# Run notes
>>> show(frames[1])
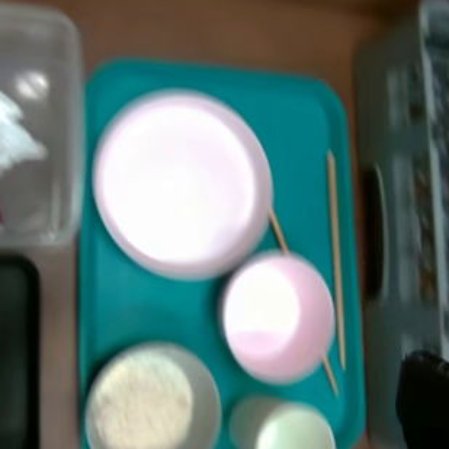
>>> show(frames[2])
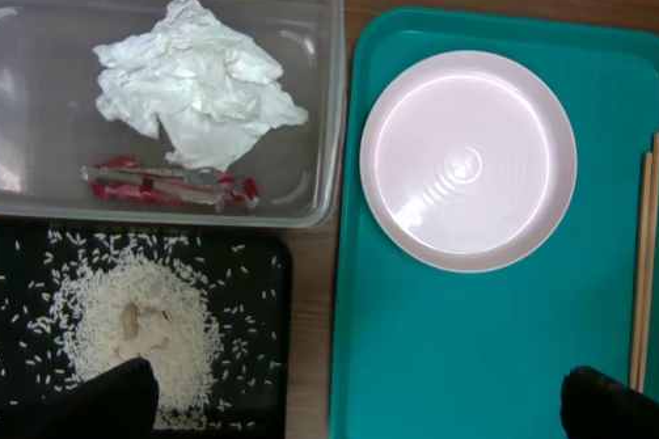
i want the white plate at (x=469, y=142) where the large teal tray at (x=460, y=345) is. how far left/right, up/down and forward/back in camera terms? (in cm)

Left 0.7 centimeters, down 18.1 centimeters, forward 0.5 centimeters

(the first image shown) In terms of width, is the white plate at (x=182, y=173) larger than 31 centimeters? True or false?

False

